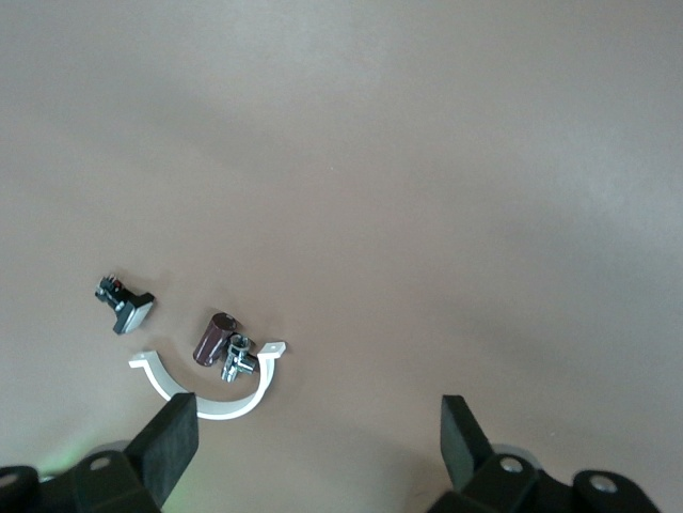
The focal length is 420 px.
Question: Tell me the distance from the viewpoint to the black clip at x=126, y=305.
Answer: 47.4 cm from the camera.

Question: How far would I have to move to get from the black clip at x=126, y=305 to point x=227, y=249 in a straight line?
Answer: Roughly 14.1 cm in a straight line.

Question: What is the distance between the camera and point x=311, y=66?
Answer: Around 37.6 cm.

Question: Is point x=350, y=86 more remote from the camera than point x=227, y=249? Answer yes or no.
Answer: No

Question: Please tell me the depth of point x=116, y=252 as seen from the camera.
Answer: About 47.6 cm from the camera.

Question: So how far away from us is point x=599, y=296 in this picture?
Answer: Its depth is about 40.8 cm.

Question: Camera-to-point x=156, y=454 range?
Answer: Point x=156, y=454 sits about 12.0 cm away.

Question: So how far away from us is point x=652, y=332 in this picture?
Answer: It's about 41.2 cm away.

